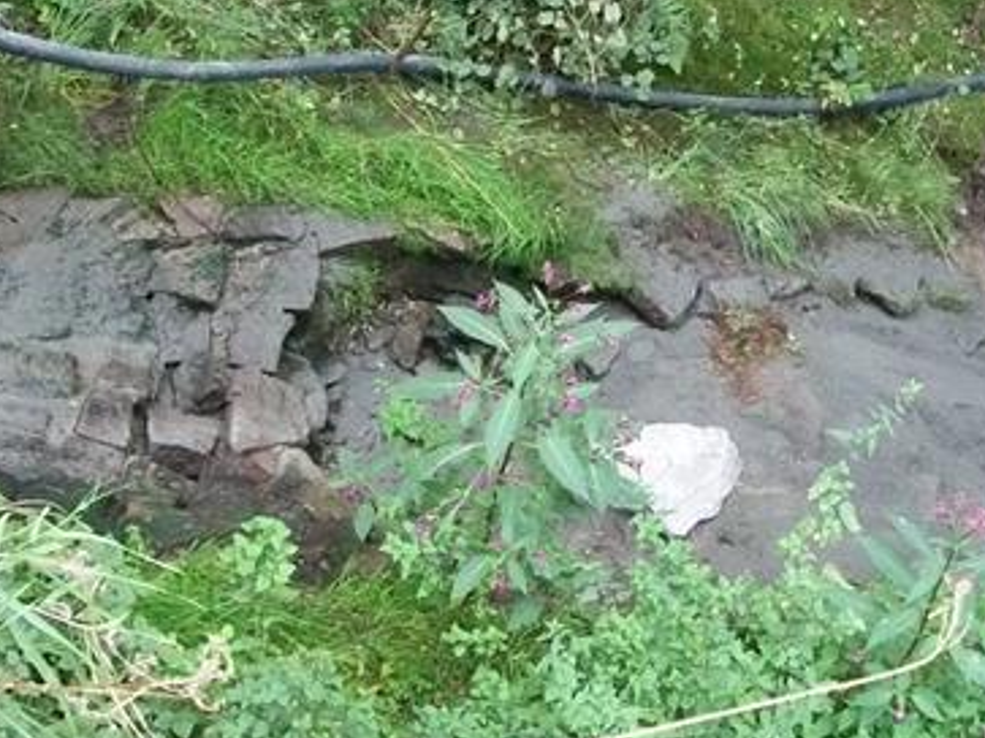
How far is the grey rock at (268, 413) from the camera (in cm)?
455.9
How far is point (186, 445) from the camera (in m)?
4.434
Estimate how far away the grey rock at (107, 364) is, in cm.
450.8
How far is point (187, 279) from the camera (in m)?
4.742
